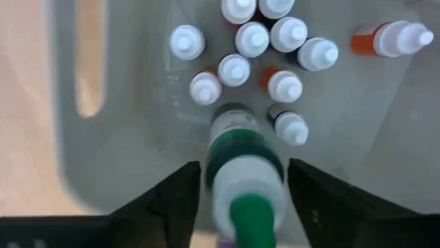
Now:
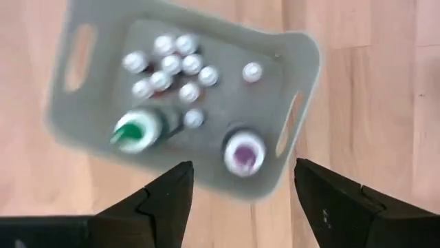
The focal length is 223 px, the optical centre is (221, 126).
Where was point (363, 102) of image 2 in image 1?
out of view
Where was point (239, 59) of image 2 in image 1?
[346, 12]
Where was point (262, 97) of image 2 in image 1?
[378, 71]
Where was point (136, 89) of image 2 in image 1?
[198, 90]
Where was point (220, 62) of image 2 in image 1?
[314, 20]
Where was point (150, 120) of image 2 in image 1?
[277, 175]
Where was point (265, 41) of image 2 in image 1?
out of view
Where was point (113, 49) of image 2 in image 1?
[134, 17]
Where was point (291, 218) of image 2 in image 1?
hidden
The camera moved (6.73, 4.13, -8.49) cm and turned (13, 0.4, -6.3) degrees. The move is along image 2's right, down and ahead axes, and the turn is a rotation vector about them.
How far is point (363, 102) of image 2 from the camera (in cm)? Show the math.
Match in image 1: out of view, so can't triangulate
Depth ~ 24.7 cm
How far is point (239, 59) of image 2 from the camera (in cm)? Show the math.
Match in image 1: (346, 12)
Lens distortion: small
Corrected for the turn = (346, 12) rotated by (-13, -0.4, 6.3) degrees = (343, 83)
Parallax in x = 343 - 239 = 104 px
Pixels from centre = 343 - 221 = 122 px
Depth = (focal length * move right - pixels from centre * move ahead) / parallax = (223 * 6.73 - 122 * (-8.49)) / 104 = (1500.79 - (-1035.78)) / 104 = 2536.57 / 104 = 24.4 cm
